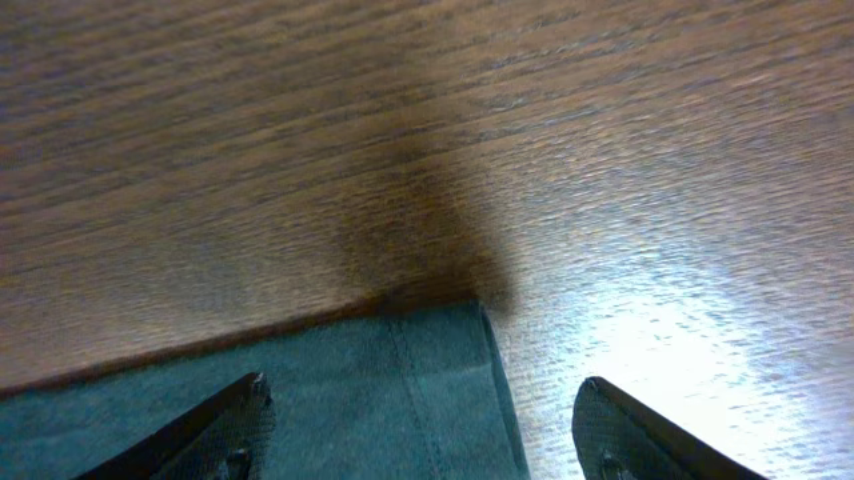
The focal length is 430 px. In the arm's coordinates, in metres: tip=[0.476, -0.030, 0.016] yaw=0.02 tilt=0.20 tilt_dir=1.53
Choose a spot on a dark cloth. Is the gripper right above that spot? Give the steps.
Dark cloth: at (392, 402)
Spot straight below the gripper: (421, 349)
Error right in the picture ~ -0.008 m
Error up in the picture ~ -0.017 m
Picture right, in the arm's axes = (cos(yaw), sin(yaw)) = (cos(0.02), sin(0.02)) = (1.000, 0.020)
Picture up, in the arm's axes = (-sin(yaw), cos(yaw)) = (-0.020, 1.000)
Move = error right * picture right + error up * picture up = -0.008 * (1.000, 0.020) + (-0.017) * (-0.020, 1.000) = (-0.008, -0.017) m
New position = tip + move = (0.476, -0.030) + (-0.008, -0.017) = (0.468, -0.047) m
Distance to move = sqrt((-0.008)**2 + (-0.017)**2) = 0.019 m
Lined up (within 0.02 m)? 0.019 < 0.02, so yes
